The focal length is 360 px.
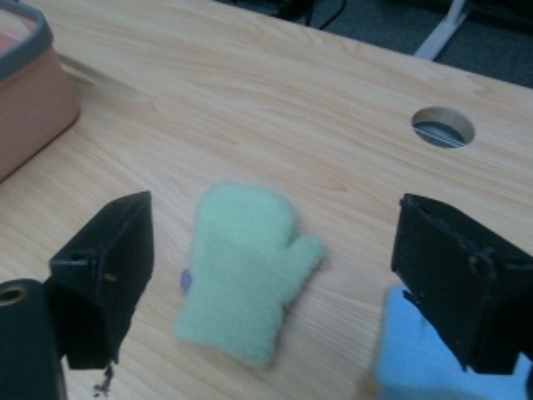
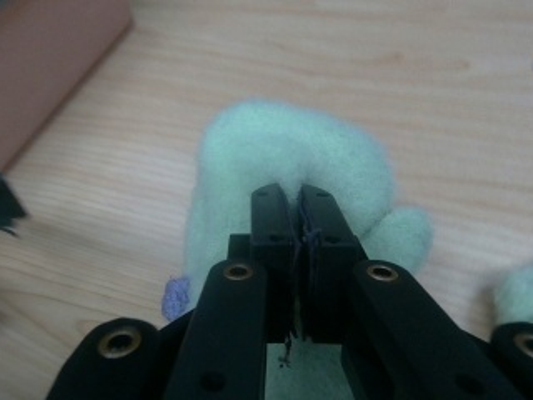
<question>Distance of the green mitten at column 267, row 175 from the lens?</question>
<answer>3.9 in</answer>
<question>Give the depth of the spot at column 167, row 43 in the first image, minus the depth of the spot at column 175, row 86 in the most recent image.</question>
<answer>5.5 in</answer>
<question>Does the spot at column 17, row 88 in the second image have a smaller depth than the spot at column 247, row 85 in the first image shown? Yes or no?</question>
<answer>Yes</answer>
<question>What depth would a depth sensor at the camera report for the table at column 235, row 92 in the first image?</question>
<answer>13.7 in</answer>
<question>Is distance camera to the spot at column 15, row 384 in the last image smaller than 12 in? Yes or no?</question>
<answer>Yes</answer>
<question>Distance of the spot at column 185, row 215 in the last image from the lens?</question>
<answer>7.6 in</answer>
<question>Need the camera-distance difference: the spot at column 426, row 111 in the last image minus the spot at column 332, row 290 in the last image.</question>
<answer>5.9 in</answer>
